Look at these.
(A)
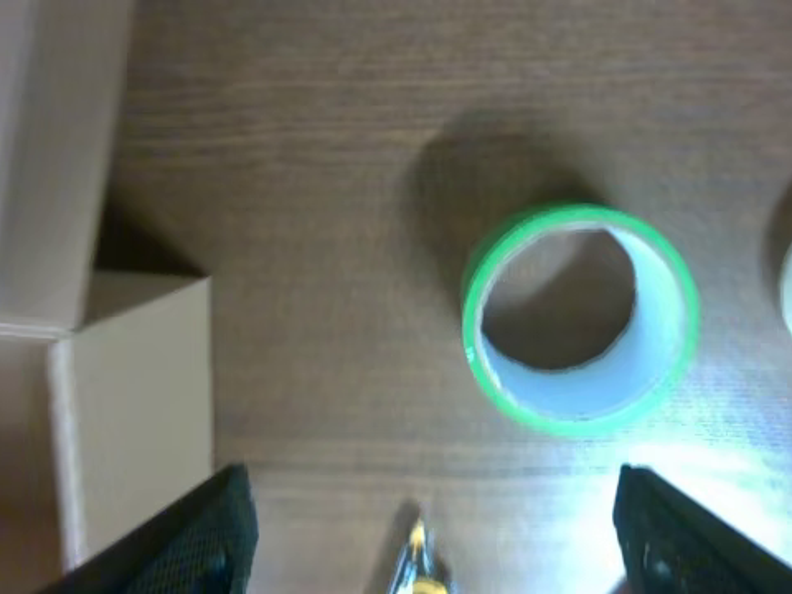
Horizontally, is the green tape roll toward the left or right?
right
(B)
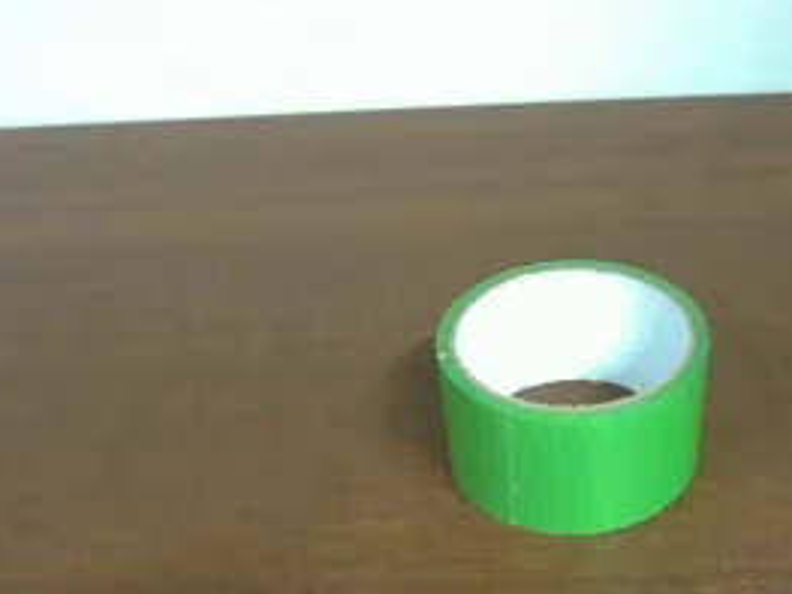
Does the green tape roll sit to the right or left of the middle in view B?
right
